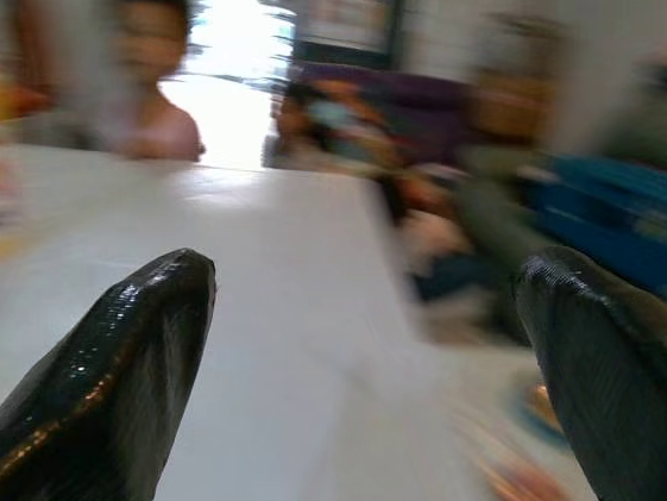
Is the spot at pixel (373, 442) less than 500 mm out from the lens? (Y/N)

Y.

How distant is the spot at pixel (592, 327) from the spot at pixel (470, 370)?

About 844 mm.

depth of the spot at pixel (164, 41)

About 863 mm.

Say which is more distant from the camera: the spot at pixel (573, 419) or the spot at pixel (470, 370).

The spot at pixel (470, 370).

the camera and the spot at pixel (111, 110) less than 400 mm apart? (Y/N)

N.

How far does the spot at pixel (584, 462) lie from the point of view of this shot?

About 81 mm.

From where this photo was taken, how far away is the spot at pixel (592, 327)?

About 76 mm.

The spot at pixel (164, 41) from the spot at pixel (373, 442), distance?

About 831 mm.

